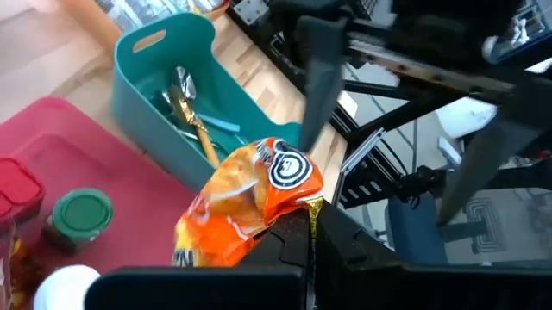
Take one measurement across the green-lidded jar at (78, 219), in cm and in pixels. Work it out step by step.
True size ≈ 4.4 cm
Edge pixels: (59, 199), (96, 237)
Size in the image = √((96 - 59)² + (237 - 199)²) = 53 px
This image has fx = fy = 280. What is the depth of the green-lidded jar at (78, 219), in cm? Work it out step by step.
Depth = focal length · true size / size in the image = 280 · 4.4 / 53 = 23.2 cm
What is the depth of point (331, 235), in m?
0.07
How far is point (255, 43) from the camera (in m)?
0.66
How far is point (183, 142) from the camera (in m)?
0.32
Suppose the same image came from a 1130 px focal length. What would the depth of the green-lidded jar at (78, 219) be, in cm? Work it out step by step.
Depth = focal length · true size / size in the image = 1130 · 4.4 / 53 = 93.8 cm
